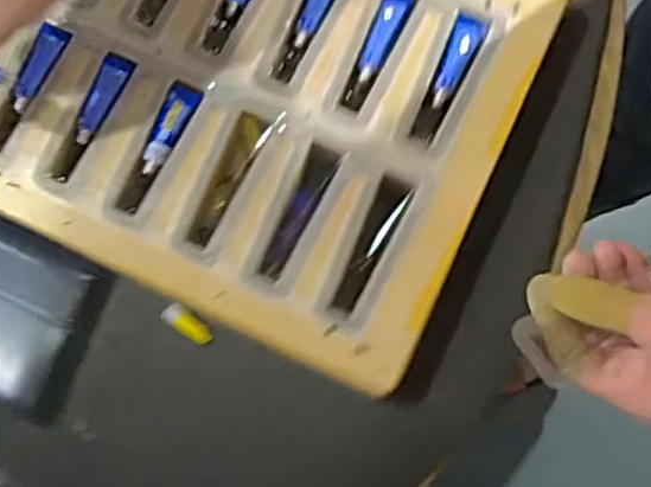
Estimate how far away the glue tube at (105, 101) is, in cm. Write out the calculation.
Opposite edges: (122, 57), (78, 144)
Real size ~ 6.3 cm
Apparent size = sqrt((122 - 78)**2 + (144 - 57)**2) = 97 px
Focal length ~ 760 px
Depth = focal length * real size / apparent size = 760 * 6.3 / 97 = 49.4 cm
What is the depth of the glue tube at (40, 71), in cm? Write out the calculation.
Opposite edges: (58, 27), (15, 112)
Real size ~ 6.2 cm
Apparent size = sqrt((58 - 15)**2 + (112 - 27)**2) = 95 px
Depth = focal length * real size / apparent size = 760 * 6.2 / 95 = 49.6 cm
